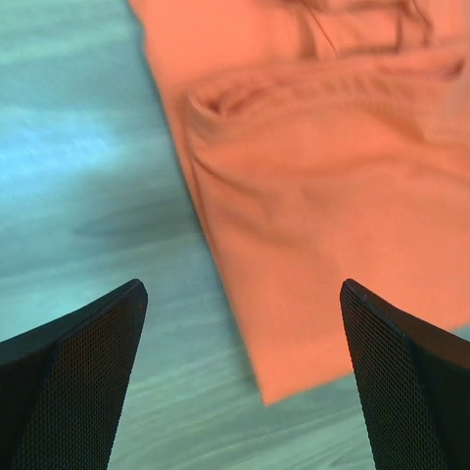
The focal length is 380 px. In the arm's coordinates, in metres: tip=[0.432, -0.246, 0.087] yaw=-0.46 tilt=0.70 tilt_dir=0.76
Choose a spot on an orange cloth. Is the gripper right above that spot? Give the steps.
Orange cloth: at (377, 144)
Where the gripper would land: (217, 254)
Error right in the image ~ 0.085 m
Error up in the image ~ 0.054 m
Image right, in the arm's axes = (cos(yaw), sin(yaw)) = (cos(-0.46), sin(-0.46)) = (0.896, -0.444)
Image up, in the arm's axes = (-sin(yaw), cos(yaw)) = (0.444, 0.896)
Move = error right * image right + error up * image up = 0.085 * (0.896, -0.444) + 0.054 * (0.444, 0.896) = (0.100, 0.011) m
Goal = tip + move = (0.432, -0.246) + (0.100, 0.011) = (0.532, -0.235) m
Length of the move = sqrt(0.100**2 + 0.011**2) = 0.101 m
Lined up (within 0.02 m)? 0.101 >= 0.02, so no
